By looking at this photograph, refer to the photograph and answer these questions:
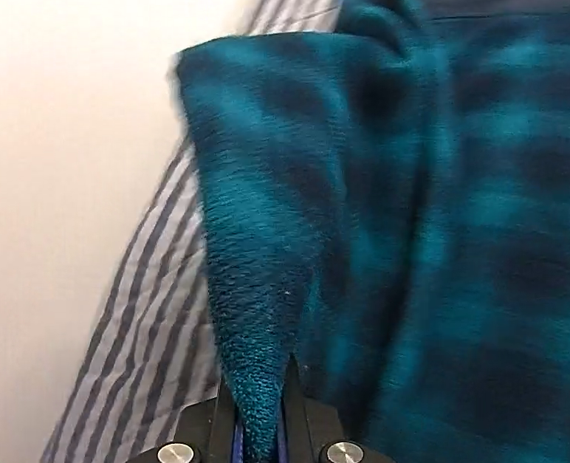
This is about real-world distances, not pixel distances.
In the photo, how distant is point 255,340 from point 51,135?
330 millimetres

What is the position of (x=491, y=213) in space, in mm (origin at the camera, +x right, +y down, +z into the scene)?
(80, -7, 164)

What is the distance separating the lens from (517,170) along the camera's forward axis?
0.165m

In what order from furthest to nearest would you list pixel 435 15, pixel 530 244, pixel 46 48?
pixel 46 48, pixel 435 15, pixel 530 244

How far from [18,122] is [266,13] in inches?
9.78

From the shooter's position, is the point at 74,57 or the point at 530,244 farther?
the point at 74,57

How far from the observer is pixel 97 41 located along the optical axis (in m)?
0.365

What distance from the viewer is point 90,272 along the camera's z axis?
15.45 inches

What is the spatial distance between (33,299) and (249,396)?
0.336 m

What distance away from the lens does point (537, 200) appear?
156mm

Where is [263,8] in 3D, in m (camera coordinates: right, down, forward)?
(-0.019, -0.221, 0.412)

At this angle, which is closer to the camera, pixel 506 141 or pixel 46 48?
pixel 506 141

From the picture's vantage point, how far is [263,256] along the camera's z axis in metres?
0.118

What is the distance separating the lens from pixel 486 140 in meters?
0.177

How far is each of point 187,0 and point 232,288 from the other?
411 millimetres

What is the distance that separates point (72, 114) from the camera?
36.0cm

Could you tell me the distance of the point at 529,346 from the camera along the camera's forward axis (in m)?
0.139
